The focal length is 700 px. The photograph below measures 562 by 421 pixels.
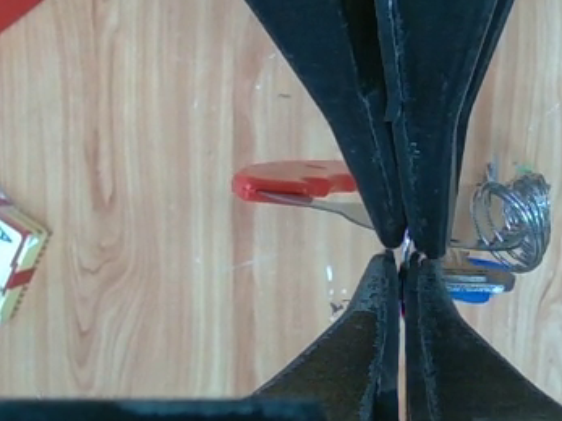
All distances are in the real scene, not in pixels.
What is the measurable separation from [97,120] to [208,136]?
75 mm

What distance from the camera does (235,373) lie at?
0.440m

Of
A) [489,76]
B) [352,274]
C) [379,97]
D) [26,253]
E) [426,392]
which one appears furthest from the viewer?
[26,253]

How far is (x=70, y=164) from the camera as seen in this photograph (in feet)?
1.539

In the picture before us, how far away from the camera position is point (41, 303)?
0.487 meters

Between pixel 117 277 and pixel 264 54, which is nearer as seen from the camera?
pixel 264 54

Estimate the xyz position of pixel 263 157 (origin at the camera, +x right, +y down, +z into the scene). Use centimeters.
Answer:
(-0.9, -3.1, 41.9)

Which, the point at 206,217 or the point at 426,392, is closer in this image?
the point at 426,392

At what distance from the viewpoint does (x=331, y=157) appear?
40.3cm

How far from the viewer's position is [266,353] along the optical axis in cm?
43.1

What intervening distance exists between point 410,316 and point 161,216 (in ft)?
1.157

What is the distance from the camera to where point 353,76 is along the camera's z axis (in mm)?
102

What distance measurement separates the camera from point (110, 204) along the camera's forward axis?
461mm

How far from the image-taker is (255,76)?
0.416 meters

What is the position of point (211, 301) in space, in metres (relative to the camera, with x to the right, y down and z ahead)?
(-0.040, 0.055, 0.442)

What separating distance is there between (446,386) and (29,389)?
465 mm

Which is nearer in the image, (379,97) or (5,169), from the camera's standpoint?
(379,97)

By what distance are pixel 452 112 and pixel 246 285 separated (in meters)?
0.335

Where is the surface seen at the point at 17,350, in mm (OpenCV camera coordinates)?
(-169, 91, 498)

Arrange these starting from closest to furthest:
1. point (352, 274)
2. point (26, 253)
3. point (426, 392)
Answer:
point (426, 392)
point (352, 274)
point (26, 253)

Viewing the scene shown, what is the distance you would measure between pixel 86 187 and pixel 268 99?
133 millimetres

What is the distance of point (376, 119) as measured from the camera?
109 millimetres

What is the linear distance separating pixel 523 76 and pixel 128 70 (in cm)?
23.8
